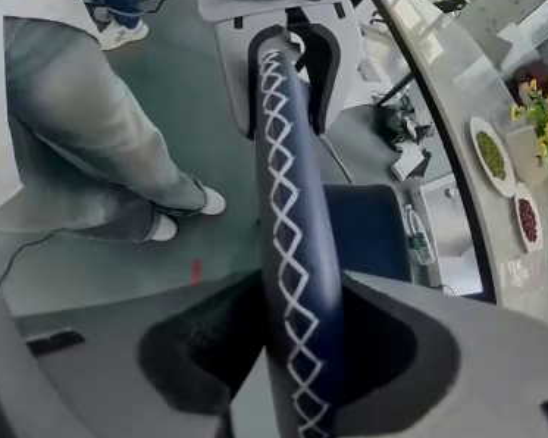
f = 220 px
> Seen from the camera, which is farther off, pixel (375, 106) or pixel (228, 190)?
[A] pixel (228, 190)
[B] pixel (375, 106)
B
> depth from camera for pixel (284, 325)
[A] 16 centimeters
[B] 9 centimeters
B
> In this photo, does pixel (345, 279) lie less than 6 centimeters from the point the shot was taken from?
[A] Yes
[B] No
B
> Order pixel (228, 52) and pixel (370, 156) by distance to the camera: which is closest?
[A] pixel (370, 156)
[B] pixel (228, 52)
B
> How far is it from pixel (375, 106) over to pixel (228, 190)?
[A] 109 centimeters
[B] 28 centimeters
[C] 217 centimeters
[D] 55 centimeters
A
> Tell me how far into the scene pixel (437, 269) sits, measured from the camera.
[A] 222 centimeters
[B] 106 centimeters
B
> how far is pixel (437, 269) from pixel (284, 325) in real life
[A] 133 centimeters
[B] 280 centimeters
A
